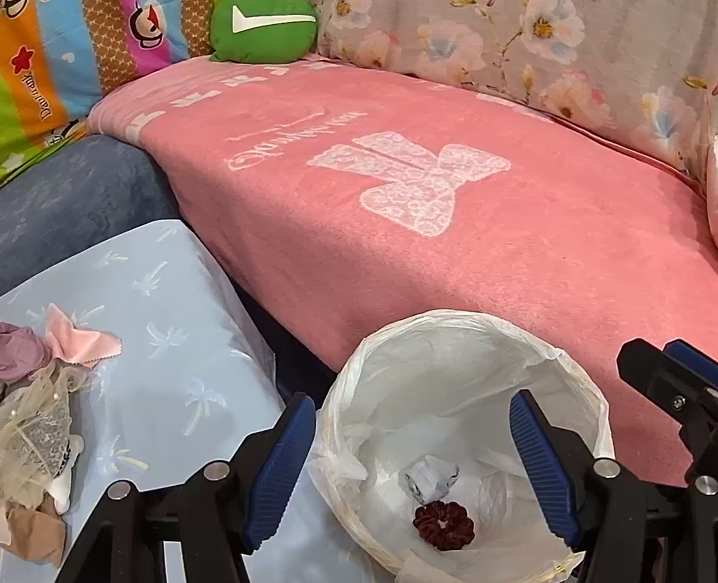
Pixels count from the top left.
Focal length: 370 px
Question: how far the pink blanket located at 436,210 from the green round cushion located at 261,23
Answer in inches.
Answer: 38

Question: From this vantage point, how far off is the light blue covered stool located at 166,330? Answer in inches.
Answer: 13

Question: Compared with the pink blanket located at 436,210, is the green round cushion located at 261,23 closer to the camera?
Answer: nope

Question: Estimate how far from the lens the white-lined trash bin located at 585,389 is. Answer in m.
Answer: 0.28

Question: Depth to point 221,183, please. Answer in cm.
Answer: 48

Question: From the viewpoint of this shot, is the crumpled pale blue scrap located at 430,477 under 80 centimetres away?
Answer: yep

